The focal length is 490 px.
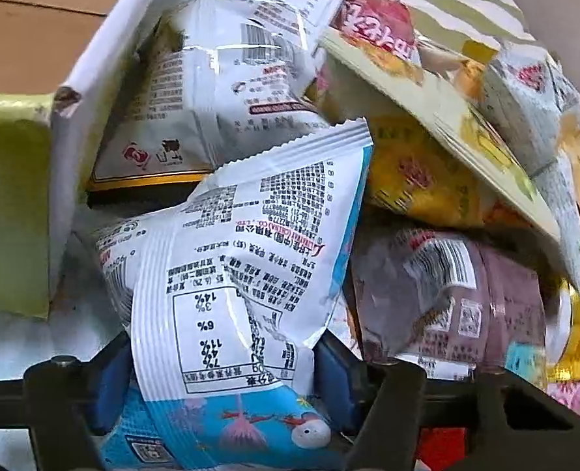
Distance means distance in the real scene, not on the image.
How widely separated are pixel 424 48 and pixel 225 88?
0.647 feet

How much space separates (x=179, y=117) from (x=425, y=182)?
0.327 feet

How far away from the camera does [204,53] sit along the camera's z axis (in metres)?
0.179

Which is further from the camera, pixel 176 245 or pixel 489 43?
pixel 489 43

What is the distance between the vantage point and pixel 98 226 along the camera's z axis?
203 mm

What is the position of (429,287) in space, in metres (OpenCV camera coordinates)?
(0.059, 0.022, 0.198)

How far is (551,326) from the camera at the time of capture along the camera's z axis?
22.6 cm

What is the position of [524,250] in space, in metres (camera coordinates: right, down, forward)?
(0.111, 0.007, 0.211)

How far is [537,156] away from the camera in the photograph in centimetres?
20.3

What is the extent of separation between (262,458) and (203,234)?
64 millimetres

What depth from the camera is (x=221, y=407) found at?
118 mm

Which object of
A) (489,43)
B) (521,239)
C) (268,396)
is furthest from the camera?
(489,43)

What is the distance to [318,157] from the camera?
0.472 feet

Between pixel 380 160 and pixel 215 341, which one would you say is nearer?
pixel 215 341

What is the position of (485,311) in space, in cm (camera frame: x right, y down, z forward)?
(8.0, 3.0, 18.4)

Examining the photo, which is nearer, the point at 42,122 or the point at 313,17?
the point at 42,122

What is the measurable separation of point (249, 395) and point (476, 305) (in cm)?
11.0

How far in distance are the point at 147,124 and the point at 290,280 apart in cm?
9.8

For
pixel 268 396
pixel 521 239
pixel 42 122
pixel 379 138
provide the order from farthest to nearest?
pixel 521 239, pixel 379 138, pixel 268 396, pixel 42 122

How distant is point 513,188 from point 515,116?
37 millimetres

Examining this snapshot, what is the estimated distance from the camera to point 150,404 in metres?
0.119

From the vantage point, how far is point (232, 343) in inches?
4.68

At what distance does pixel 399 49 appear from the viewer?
0.263 meters
